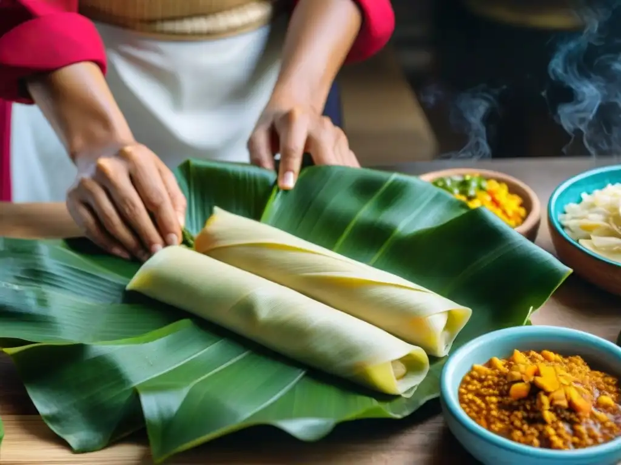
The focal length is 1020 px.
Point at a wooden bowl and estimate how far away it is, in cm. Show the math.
Pixel: (513, 187)
Endpoints: (425, 173), (540, 215)
Span in pixels = sqrt((540 - 425)^2 + (215 - 173)^2) = 122 px
Physical span: about 13.2 cm
Distance from the camera = focal length * physical span / span in pixels = 1020 * 13.2 / 122 = 110.4 cm
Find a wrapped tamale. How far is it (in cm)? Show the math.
Pixel: (281, 320)
Endpoints: (145, 263), (422, 378)
Span in pixels = sqrt((422 - 145)^2 + (378 - 263)^2) = 300 px
Physical span: about 26.6 cm
Distance from the camera = focal length * physical span / span in pixels = 1020 * 26.6 / 300 = 90.4 cm
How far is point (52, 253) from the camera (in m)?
0.992
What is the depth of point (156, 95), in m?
1.296
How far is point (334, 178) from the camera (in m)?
1.062
